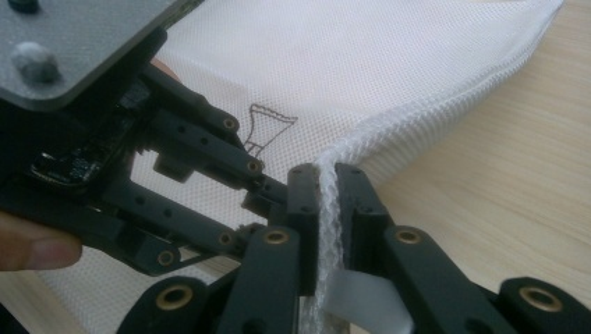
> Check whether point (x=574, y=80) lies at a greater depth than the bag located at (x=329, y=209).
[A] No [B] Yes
[B]
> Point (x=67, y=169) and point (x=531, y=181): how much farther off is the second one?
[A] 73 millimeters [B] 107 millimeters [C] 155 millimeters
[C]
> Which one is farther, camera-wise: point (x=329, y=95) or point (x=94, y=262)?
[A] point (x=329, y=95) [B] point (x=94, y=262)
[A]
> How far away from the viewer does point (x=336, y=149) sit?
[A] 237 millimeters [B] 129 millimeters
[B]
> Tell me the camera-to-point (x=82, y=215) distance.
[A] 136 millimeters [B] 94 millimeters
[B]
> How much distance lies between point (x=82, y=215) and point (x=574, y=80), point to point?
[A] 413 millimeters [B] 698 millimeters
[A]
